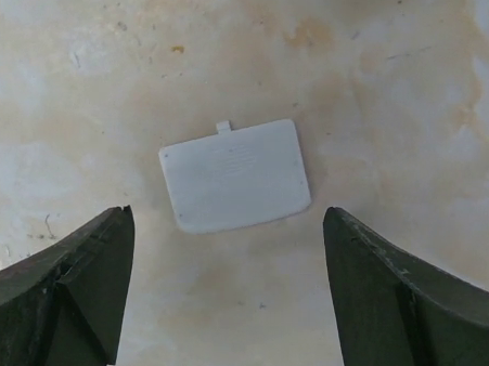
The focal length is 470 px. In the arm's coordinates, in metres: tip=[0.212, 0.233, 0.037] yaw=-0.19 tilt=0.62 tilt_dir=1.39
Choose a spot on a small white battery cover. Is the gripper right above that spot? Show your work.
Small white battery cover: at (234, 174)
Going straight down, the gripper lands at: (226, 194)
Gap right in the image ≈ 0.003 m
Gap up in the image ≈ 0.008 m
Image right, in the arm's axes = (cos(yaw), sin(yaw)) = (cos(-0.19), sin(-0.19)) = (0.982, -0.189)
Image up, in the arm's axes = (-sin(yaw), cos(yaw)) = (0.189, 0.982)
Move = gap right * image right + gap up * image up = 0.003 * (0.982, -0.189) + 0.008 * (0.189, 0.982) = (0.004, 0.007) m
Goal = tip + move = (0.212, 0.233) + (0.004, 0.007) = (0.216, 0.240) m
Distance to move = sqrt(0.004^2 + 0.007^2) = 0.008 m
Lined up (within 0.02 m)? 0.008 < 0.02, so yes
